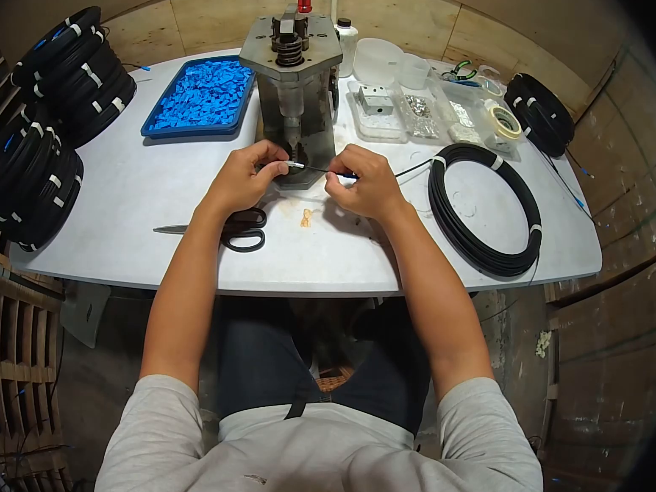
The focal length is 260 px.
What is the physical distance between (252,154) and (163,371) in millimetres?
317

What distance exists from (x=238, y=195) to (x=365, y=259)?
0.685 ft

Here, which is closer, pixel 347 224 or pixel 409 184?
pixel 347 224

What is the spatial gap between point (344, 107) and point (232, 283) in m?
0.45

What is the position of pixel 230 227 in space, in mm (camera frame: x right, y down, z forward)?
(-156, -30, 399)

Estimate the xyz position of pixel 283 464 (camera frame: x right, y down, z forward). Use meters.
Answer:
(-0.041, 0.243, 0.210)

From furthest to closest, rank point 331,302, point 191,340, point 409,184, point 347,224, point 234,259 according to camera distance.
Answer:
point 331,302, point 409,184, point 347,224, point 234,259, point 191,340

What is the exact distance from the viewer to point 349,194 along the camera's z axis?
36.1 cm

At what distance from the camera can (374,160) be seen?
0.34 meters

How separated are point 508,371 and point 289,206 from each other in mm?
1380

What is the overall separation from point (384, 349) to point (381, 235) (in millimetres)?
270

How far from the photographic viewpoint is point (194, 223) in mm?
321

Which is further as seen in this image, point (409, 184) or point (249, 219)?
point (409, 184)

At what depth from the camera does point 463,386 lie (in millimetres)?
261

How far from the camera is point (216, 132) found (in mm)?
458

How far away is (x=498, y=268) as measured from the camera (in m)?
0.40

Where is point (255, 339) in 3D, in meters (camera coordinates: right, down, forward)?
(-0.131, 0.172, 0.445)

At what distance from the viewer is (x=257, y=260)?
0.38 m

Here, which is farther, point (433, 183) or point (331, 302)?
point (331, 302)

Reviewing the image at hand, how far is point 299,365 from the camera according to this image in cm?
49.0

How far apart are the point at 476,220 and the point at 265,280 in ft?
1.34

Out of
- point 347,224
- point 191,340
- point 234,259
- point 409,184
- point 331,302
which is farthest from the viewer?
point 331,302

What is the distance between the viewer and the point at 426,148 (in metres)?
0.51
